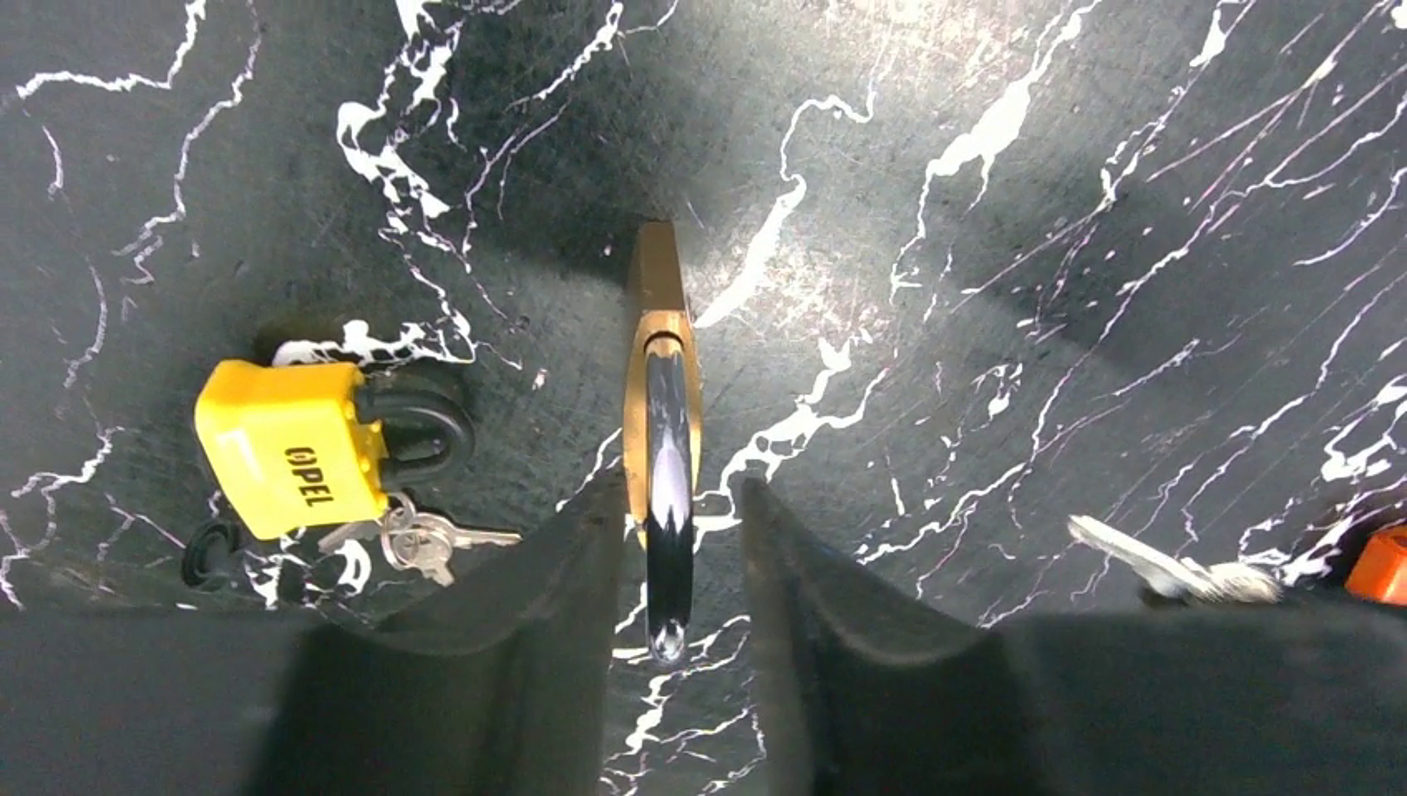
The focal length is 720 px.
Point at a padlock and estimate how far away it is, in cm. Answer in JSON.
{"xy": [306, 465], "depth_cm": 18.4}
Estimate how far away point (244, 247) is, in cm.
17.9
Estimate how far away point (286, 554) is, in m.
0.239
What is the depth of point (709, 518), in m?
0.241
